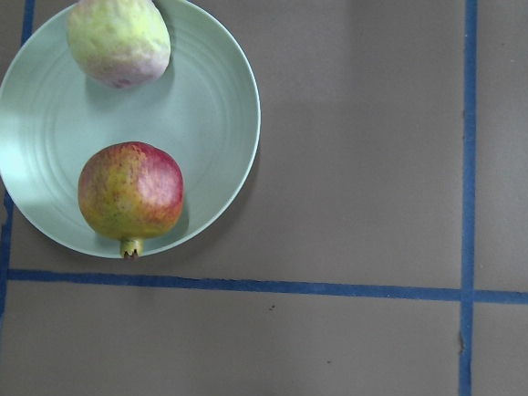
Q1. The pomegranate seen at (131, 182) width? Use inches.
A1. 3.1in

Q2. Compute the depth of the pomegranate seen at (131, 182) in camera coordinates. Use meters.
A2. 0.292m

